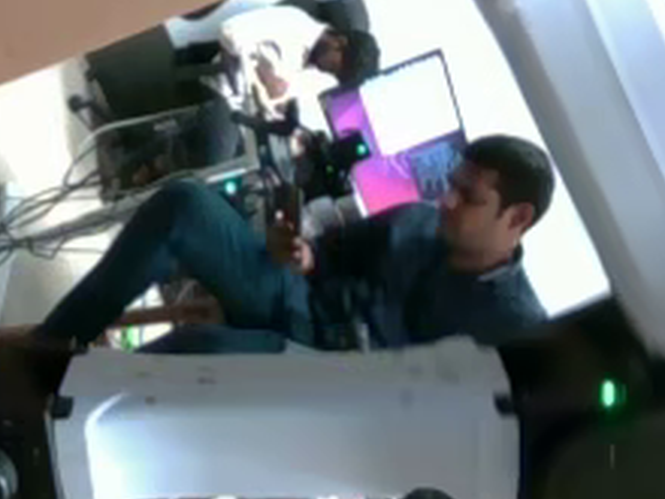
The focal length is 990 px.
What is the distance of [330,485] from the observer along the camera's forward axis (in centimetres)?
45.2

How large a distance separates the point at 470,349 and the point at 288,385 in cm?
8.6

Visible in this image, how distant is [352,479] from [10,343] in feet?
0.581

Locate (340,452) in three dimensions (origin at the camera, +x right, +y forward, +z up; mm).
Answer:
(1, 447, -88)

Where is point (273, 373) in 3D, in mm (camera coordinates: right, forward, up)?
(-28, 460, -57)

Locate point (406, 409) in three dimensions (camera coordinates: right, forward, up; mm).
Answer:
(29, 439, -68)

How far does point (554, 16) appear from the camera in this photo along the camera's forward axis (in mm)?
357

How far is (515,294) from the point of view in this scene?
1.976 meters

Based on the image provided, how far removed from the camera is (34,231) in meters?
2.592

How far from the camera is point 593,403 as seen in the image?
1.431ft

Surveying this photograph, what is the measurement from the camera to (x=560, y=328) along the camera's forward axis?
48.0cm

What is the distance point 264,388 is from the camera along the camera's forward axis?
45.2 cm

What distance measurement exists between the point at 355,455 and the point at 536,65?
18.5cm

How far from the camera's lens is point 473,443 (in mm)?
440

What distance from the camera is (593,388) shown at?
0.443 metres

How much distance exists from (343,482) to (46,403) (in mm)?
136
